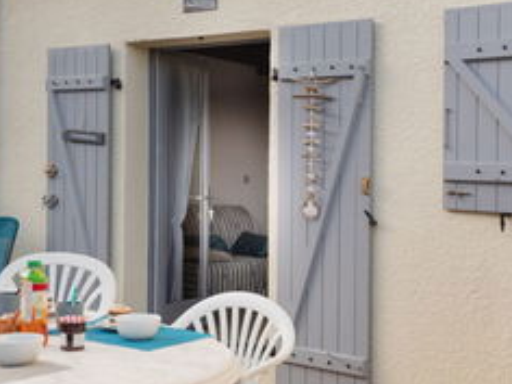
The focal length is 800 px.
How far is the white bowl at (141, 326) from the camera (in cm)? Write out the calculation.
Edges: (115, 324), (161, 324)
Actual size ≈ 14.8 cm
Size in the image = 161 - 115 = 46 px
Depth = focal length * actual size / size in the image = 800 * 14.8 / 46 = 257.4 cm
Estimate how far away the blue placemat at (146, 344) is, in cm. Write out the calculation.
Edges: (86, 340), (208, 336)
Actual size ≈ 38.9 cm
Size in the image = sqrt((208 - 86)^2 + (340 - 336)^2) = 122 px
Depth = focal length * actual size / size in the image = 800 * 38.9 / 122 = 255.1 cm
